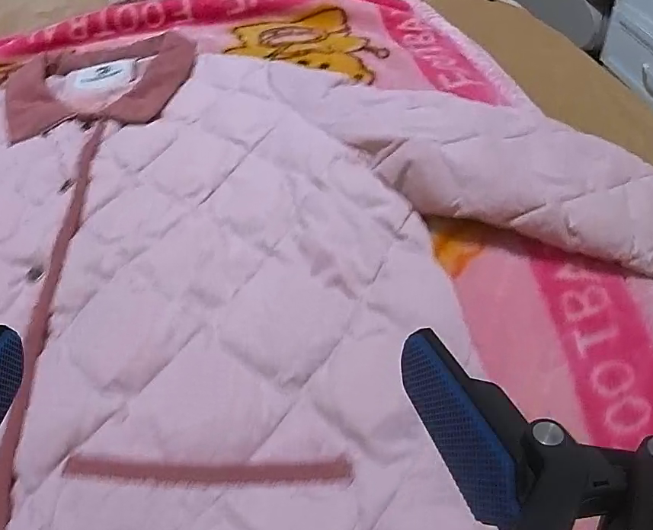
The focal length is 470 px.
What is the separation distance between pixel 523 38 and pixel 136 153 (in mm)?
611

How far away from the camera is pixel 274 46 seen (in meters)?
0.552

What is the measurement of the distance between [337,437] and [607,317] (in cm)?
22.7

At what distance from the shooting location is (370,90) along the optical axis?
43.1cm

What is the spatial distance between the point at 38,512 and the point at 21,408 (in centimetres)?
6.5

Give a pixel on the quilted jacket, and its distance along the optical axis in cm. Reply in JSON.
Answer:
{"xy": [185, 312], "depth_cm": 26.9}

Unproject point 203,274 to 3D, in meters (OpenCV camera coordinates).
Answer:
(-0.078, 0.007, 0.290)

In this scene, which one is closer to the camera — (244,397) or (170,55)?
(244,397)

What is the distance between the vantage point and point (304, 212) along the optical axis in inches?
12.85

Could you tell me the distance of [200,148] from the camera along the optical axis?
0.371 meters

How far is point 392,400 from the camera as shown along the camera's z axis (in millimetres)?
240

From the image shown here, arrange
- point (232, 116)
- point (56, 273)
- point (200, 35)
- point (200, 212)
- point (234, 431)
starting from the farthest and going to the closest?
1. point (200, 35)
2. point (232, 116)
3. point (200, 212)
4. point (56, 273)
5. point (234, 431)

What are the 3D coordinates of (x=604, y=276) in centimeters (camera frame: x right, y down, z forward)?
(22.9, 1.7, 33.2)

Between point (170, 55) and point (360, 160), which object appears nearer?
point (360, 160)

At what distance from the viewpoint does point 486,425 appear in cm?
8.5

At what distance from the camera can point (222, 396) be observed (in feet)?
0.771

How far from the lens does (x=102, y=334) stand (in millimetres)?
251

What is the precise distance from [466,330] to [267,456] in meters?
0.138
